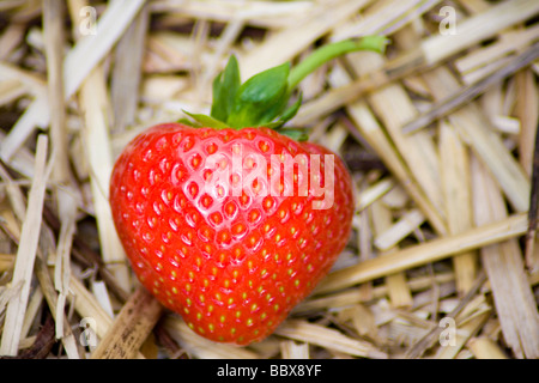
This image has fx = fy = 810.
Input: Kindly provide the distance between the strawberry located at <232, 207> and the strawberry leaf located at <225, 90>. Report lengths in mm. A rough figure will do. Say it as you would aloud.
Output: Twenty-two millimetres.
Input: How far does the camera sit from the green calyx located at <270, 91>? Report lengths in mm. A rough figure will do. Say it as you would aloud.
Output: One hundred thirty-five millimetres.
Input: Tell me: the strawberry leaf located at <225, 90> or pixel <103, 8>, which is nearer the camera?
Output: The strawberry leaf located at <225, 90>.
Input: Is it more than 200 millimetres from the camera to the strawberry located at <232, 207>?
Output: No.
